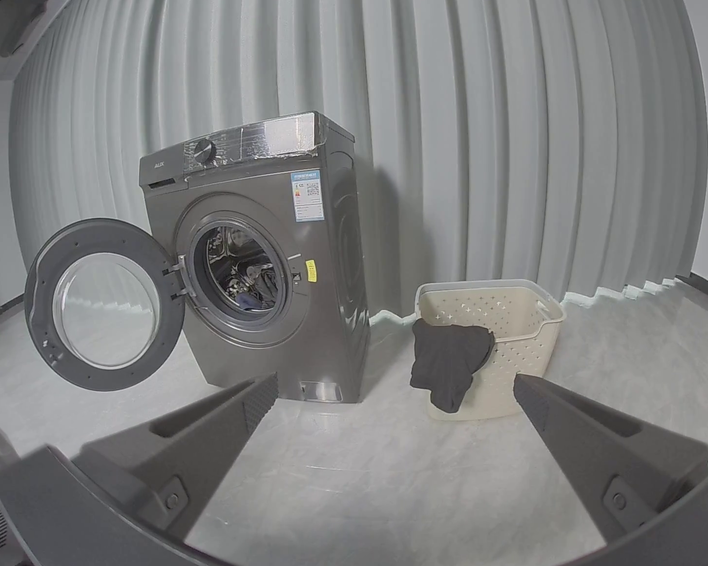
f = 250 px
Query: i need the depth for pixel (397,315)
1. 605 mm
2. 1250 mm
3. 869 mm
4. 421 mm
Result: 2. 1250 mm
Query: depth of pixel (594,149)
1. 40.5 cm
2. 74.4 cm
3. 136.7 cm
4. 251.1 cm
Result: 2. 74.4 cm
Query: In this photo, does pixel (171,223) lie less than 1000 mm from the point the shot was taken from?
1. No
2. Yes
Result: 2. Yes
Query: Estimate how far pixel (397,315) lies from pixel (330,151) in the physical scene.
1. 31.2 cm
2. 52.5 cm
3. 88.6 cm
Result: 3. 88.6 cm
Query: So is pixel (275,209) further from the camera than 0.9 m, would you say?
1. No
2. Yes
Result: 1. No
